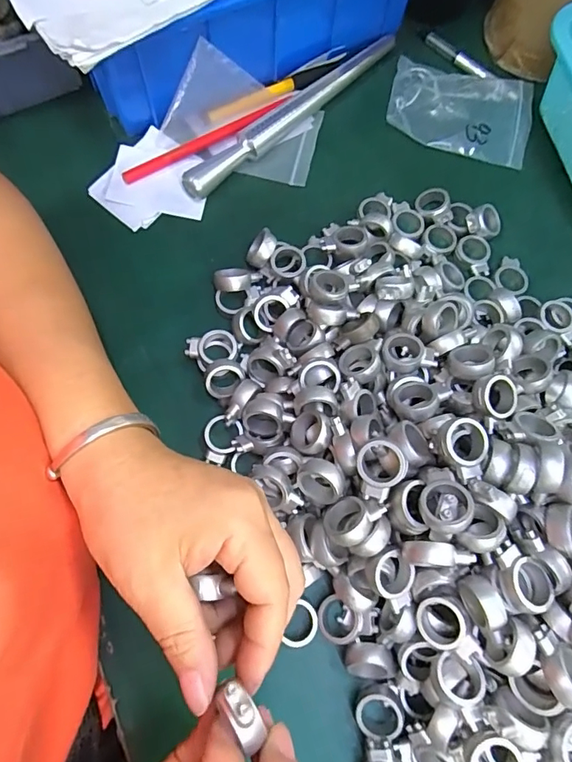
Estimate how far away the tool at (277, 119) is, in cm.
37.6
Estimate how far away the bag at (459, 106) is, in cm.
38.8
